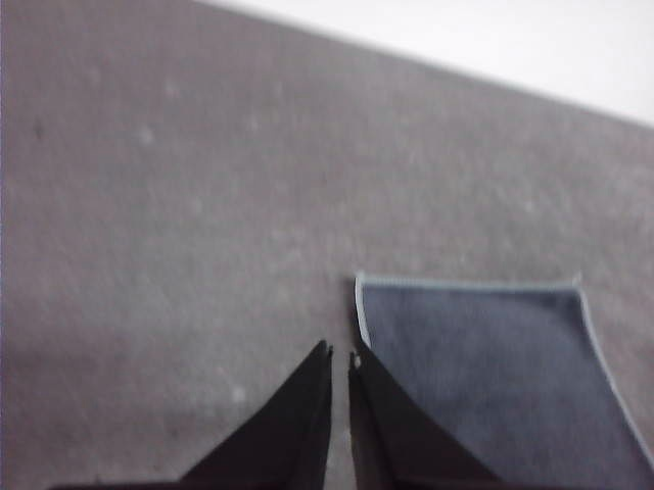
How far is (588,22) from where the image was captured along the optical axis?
27.56 inches

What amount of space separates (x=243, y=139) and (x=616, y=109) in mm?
749

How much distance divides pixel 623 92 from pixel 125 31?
0.806m

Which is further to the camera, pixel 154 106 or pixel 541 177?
pixel 541 177

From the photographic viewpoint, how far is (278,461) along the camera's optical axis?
73mm

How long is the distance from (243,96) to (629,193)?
0.585 meters

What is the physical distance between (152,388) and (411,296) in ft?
0.718

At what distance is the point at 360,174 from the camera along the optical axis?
481 mm

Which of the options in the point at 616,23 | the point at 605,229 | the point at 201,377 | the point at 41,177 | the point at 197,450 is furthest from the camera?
the point at 616,23

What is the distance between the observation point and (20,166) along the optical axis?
0.335 meters

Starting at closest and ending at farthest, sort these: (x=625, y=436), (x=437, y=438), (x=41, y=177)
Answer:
(x=437, y=438), (x=41, y=177), (x=625, y=436)

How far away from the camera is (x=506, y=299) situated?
0.452 metres

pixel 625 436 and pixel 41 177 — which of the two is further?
pixel 625 436

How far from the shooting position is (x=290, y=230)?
39.9 cm

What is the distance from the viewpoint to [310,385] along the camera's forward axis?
0.326 feet

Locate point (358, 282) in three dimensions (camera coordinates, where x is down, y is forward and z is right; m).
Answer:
(0.032, 0.385, 0.015)

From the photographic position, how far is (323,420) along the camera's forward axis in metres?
0.099

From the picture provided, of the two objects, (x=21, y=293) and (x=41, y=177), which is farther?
(x=41, y=177)

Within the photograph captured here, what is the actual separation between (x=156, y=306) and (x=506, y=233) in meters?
0.375

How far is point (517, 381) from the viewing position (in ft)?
1.293

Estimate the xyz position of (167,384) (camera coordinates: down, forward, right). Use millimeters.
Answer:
(86, 286, -106)

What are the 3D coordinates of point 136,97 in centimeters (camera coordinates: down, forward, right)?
(-13.3, 42.1, -18.4)

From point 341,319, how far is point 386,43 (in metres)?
0.466
